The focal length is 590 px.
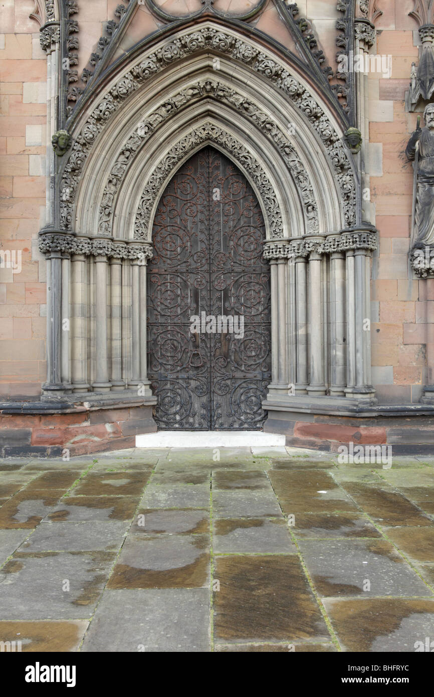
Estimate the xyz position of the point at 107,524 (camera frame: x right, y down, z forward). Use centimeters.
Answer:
(-90, 145, 488)

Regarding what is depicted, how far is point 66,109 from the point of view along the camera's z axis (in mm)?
7926

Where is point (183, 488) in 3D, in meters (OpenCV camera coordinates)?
(-0.34, 1.42, 6.04)

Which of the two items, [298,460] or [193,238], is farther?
[193,238]

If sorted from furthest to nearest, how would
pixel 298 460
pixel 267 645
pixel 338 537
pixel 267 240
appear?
1. pixel 267 240
2. pixel 298 460
3. pixel 338 537
4. pixel 267 645

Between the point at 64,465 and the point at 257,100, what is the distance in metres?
5.63

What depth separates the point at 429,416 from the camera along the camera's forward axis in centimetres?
778

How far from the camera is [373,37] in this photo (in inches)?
316

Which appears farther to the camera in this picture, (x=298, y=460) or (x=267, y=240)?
(x=267, y=240)

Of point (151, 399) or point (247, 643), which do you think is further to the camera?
point (151, 399)

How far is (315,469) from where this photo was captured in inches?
273

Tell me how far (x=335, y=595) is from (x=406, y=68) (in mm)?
7207

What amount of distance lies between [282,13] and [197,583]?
750 cm

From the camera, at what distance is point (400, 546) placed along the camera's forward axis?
436 centimetres

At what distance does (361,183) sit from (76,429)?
4.96 m

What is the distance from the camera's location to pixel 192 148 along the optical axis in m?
8.87

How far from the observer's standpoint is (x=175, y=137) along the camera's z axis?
28.7 ft

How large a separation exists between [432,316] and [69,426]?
504 cm

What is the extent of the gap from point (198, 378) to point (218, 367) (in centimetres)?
34

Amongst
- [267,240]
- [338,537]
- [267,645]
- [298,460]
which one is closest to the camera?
[267,645]

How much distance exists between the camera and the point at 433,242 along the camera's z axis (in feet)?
25.4

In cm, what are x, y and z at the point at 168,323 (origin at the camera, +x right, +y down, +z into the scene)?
(-74, -38, 895)

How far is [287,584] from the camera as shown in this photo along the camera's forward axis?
12.1 ft
